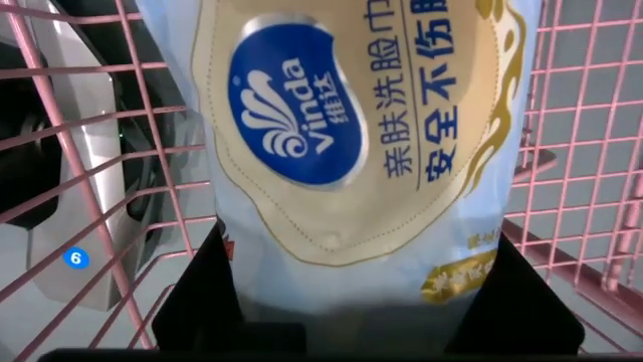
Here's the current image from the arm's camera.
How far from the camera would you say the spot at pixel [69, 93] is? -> 0.556 meters, roughly.
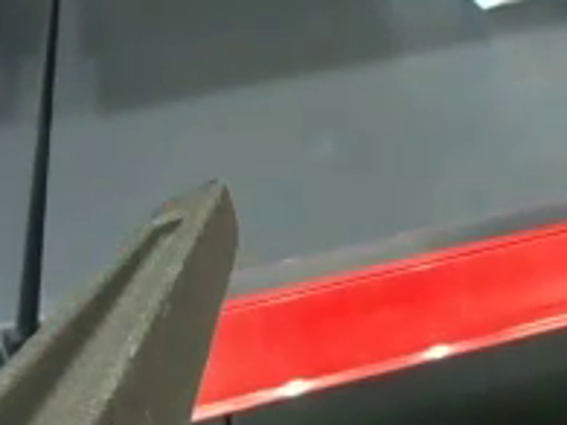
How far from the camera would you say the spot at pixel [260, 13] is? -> 0.503 meters, roughly.
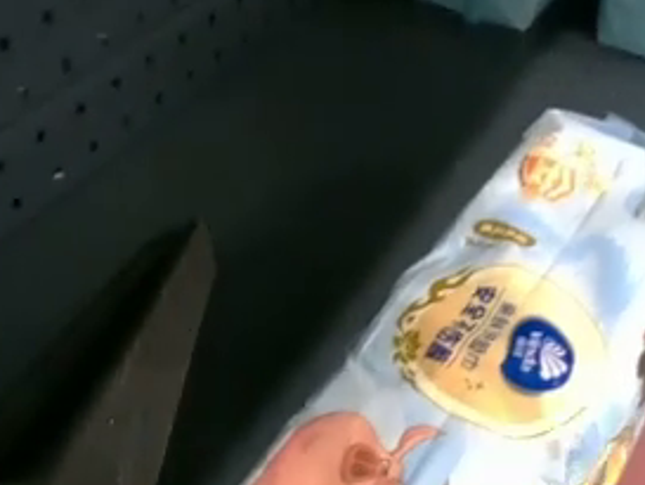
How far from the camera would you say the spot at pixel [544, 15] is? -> 0.524 meters, roughly.
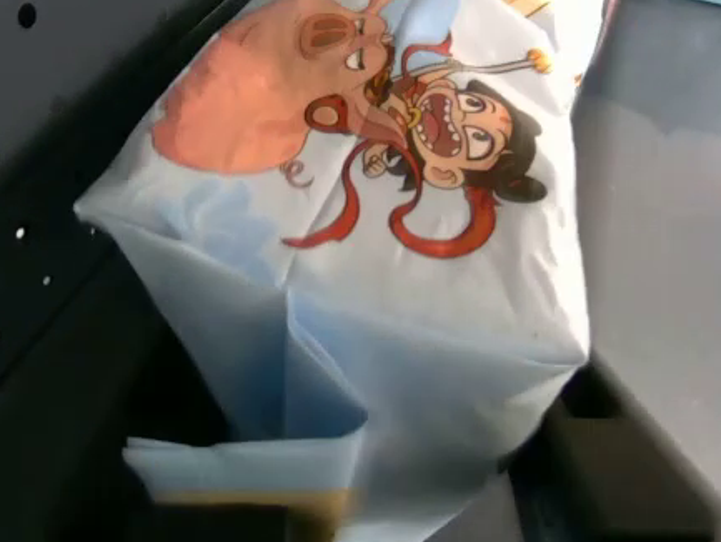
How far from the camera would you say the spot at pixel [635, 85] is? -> 0.296 meters, roughly.
